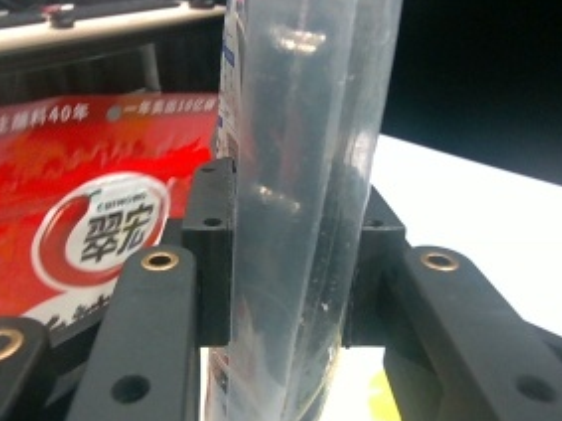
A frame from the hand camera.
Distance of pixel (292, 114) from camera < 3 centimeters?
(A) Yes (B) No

B

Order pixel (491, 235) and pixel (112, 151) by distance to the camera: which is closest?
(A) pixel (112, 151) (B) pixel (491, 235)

A

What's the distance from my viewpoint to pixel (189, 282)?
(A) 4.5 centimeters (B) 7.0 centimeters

B

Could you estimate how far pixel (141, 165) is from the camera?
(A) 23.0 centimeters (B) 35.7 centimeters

A

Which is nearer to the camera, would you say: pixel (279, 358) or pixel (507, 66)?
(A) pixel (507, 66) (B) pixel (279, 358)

B

